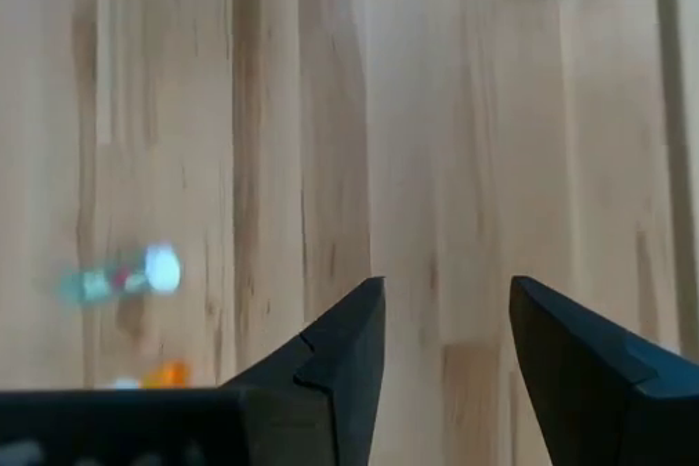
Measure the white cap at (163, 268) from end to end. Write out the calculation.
Real size ~ 3.0 cm
Opposite edges: (163, 244), (163, 293)
Apparent size = 293 - 244 = 49 px
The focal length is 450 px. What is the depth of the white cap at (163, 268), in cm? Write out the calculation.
Distance from the camera = focal length * real size / apparent size = 450 * 3.0 / 49 = 27.6 cm
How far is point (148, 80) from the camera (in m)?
0.29
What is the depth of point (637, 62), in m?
0.31
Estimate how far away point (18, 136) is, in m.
0.28
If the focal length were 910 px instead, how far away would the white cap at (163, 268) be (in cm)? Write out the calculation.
Distance from the camera = focal length * real size / apparent size = 910 * 3.0 / 49 = 55.7 cm
